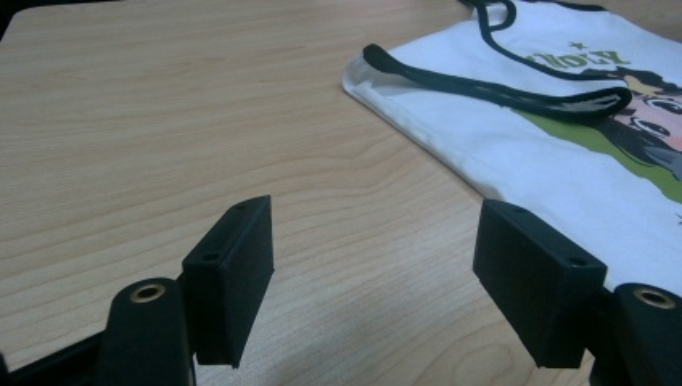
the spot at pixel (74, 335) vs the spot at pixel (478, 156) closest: the spot at pixel (74, 335)
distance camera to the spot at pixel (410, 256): 15.0 centimetres
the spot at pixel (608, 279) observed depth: 14.0 centimetres
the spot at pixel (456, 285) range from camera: 14.0 centimetres
